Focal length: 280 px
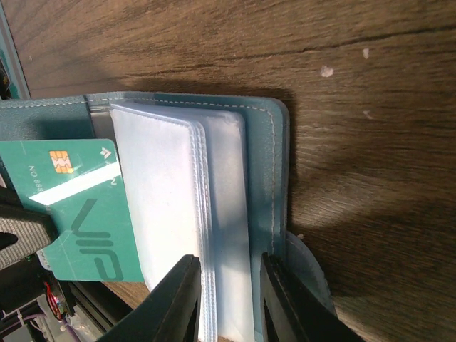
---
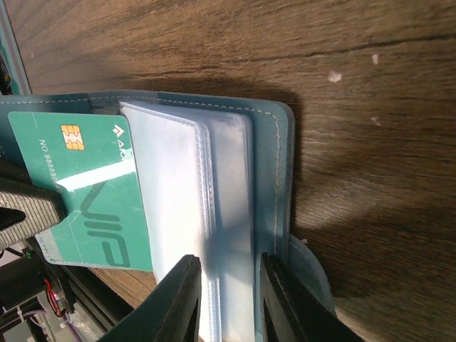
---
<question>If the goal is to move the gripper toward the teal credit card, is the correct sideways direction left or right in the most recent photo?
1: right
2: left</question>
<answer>2</answer>
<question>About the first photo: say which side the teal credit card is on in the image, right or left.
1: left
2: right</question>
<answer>1</answer>
